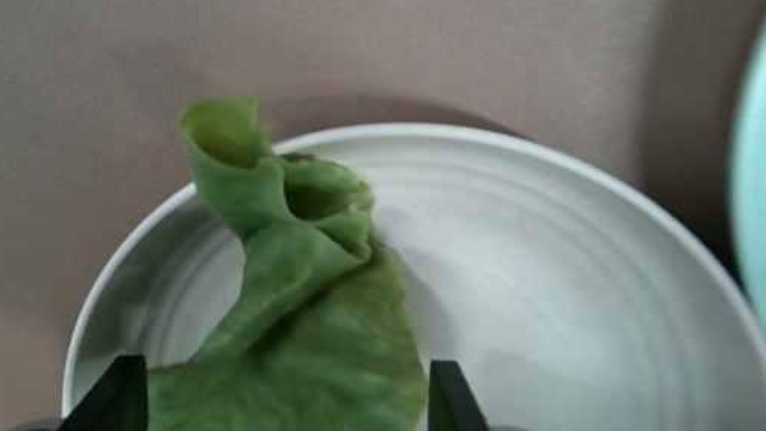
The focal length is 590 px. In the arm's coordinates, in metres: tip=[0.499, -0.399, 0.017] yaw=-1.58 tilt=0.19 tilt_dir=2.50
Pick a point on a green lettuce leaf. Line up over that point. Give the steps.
Green lettuce leaf: pixel (291, 337)
Where the gripper would land: (291, 383)
Gap right in the picture ≈ 0.001 m
Gap up in the picture ≈ 0.017 m
Picture right, in the arm's axes = (cos(yaw), sin(yaw)) = (cos(-1.58), sin(-1.58)) = (-0.009, -1.000)
Picture up, in the arm's axes = (-sin(yaw), cos(yaw)) = (1.000, -0.009)
Move = gap right · picture right + gap up · picture up = 0.001 · (-0.009, -1.000) + 0.017 · (1.000, -0.009) = (0.017, -0.001) m
New position = tip + move = (0.499, -0.399) + (0.017, -0.001) = (0.516, -0.400) m
Distance to move = √(0.017² + (-0.001)²) = 0.017 m
Lined up before moving (within 0.02 m)? 0.017 < 0.02, so yes
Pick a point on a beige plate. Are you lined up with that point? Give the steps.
Beige plate: pixel (563, 290)
Where the gripper would land: (291, 383)
Gap right in the picture ≈ 0.075 m
Gap up in the picture ≈ 0.029 m
Picture right, in the arm's axes = (cos(yaw), sin(yaw)) = (cos(-1.58), sin(-1.58)) = (-0.009, -1.000)
Picture up, in the arm's axes = (-sin(yaw), cos(yaw)) = (1.000, -0.009)
Move = gap right · picture right + gap up · picture up = 0.075 · (-0.009, -1.000) + 0.029 · (1.000, -0.009) = (0.028, -0.075) m
New position = tip + move = (0.499, -0.399) + (0.028, -0.075) = (0.527, -0.474) m
Distance to move = √(0.028² + (-0.075)²) = 0.080 m
Lined up (within 0.02 m)? 0.080 ≥ 0.02, so no
